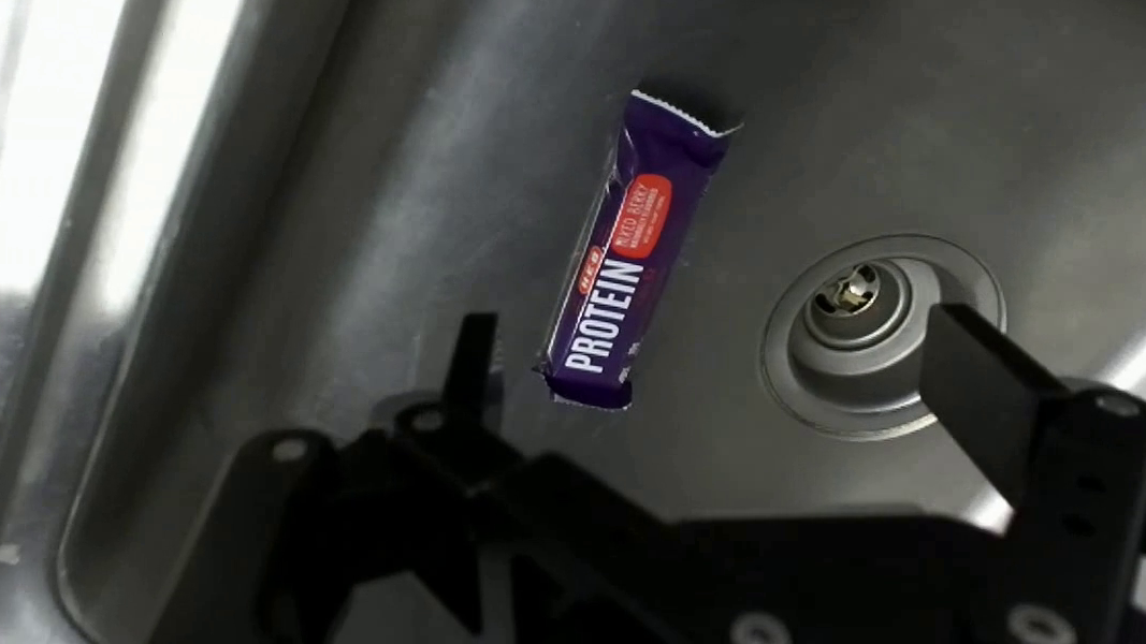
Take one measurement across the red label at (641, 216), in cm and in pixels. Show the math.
Physical span ≈ 3.7 cm
Endpoints: (627, 257), (657, 175)
Span in pixels = sqrt((657 - 627)^2 + (257 - 175)^2) = 87 px
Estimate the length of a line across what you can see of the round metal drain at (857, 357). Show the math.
Physical span ≈ 11.2 cm
Endpoints: (807, 423), (946, 242)
Span in pixels = sqrt((946 - 807)^2 + (423 - 242)^2) = 228 px
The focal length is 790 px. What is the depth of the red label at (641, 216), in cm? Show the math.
Distance from the camera = focal length * physical span / span in pixels = 790 * 3.7 / 87 = 33.6 cm
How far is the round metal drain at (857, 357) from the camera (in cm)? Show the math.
Distance from the camera = focal length * physical span / span in pixels = 790 * 11.2 / 228 = 38.8 cm
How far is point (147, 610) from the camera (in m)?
0.258
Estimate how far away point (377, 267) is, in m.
0.324
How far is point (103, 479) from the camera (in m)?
0.223
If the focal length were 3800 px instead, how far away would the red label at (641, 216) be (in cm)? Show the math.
Distance from the camera = focal length * physical span / span in pixels = 3800 * 3.7 / 87 = 161.6 cm
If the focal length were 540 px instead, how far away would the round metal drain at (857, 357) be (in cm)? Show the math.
Distance from the camera = focal length * physical span / span in pixels = 540 * 11.2 / 228 = 26.5 cm
